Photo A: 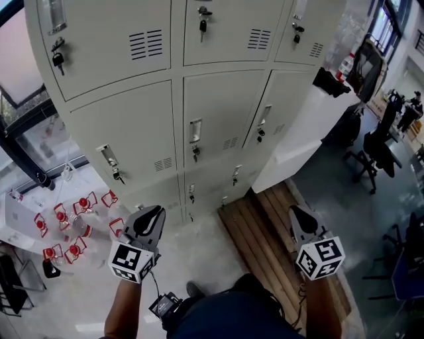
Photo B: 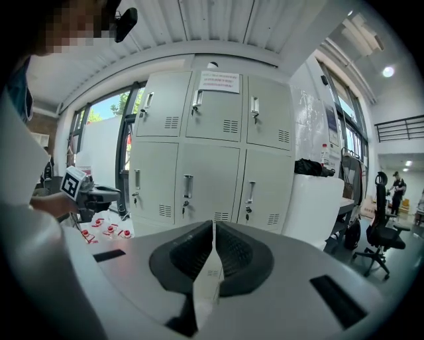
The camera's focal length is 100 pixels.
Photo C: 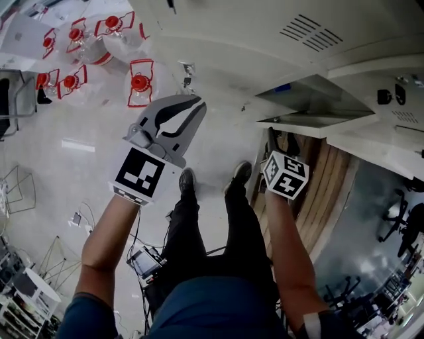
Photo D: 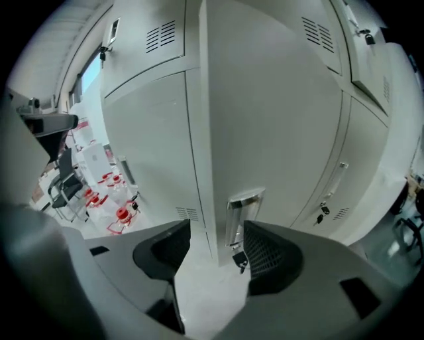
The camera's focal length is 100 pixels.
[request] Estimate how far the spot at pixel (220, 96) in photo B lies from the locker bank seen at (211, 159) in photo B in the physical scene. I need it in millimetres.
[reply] 337
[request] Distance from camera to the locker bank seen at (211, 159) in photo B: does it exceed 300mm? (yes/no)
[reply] yes
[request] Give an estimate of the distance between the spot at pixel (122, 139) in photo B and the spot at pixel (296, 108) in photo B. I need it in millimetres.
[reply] 2023
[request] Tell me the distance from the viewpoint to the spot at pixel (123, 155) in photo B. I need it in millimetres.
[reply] 1231
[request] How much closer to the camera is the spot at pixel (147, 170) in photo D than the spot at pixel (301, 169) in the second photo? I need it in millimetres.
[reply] 221
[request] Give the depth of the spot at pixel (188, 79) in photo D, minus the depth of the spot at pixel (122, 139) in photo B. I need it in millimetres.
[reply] -1039
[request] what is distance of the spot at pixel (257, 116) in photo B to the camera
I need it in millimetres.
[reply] 458
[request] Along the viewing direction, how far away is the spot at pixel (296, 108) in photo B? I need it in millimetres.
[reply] 456
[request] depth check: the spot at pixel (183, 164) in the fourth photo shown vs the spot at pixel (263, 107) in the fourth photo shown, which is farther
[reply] spot at pixel (183, 164) in the fourth photo shown
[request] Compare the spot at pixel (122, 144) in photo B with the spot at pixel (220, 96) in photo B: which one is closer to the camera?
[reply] spot at pixel (220, 96) in photo B
